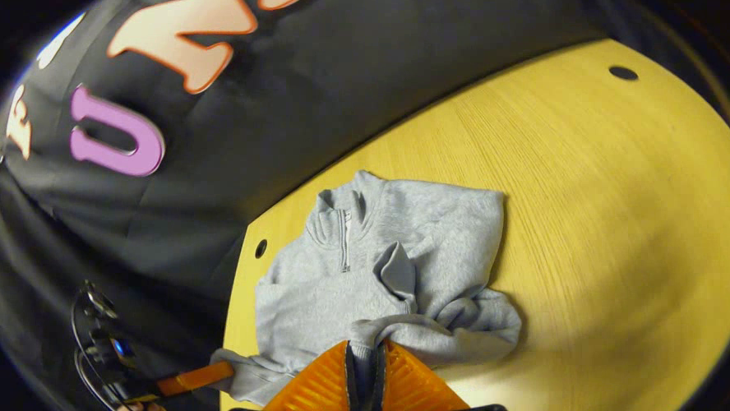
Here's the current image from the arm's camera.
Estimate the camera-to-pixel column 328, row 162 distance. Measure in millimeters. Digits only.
580
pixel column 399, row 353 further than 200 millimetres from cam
No.
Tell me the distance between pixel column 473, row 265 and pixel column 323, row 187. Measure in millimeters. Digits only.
408
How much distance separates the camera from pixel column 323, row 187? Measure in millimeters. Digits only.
561
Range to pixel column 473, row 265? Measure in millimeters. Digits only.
211
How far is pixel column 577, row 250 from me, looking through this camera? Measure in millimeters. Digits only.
187
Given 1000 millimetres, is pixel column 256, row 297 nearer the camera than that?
Yes.
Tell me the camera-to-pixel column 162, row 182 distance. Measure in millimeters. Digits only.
537
